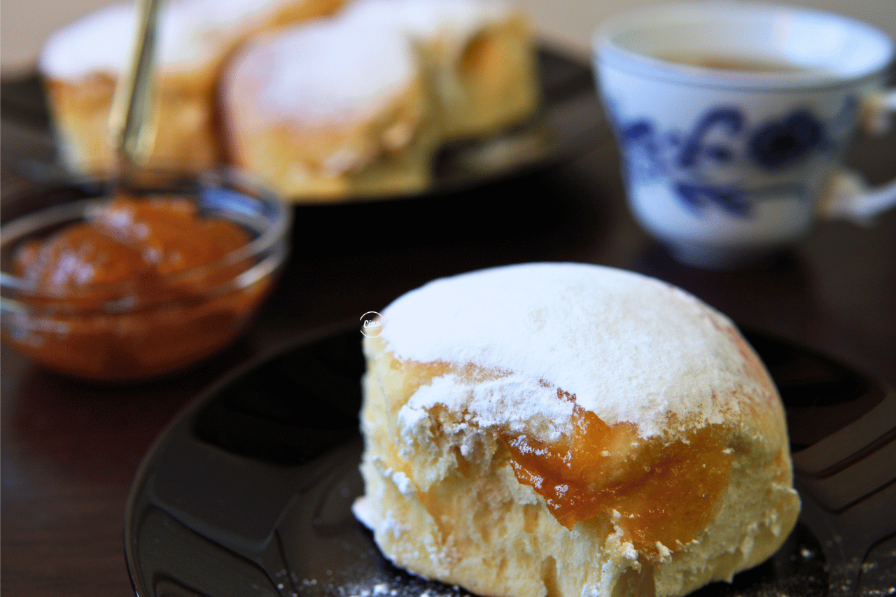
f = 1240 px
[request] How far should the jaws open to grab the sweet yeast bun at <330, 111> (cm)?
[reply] 6.5 cm
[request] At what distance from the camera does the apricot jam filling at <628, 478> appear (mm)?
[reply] 226 mm
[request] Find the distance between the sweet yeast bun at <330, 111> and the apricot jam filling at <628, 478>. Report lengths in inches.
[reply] 6.8 in
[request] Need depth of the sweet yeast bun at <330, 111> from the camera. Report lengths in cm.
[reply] 35.8 cm
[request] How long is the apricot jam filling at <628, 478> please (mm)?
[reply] 39 mm
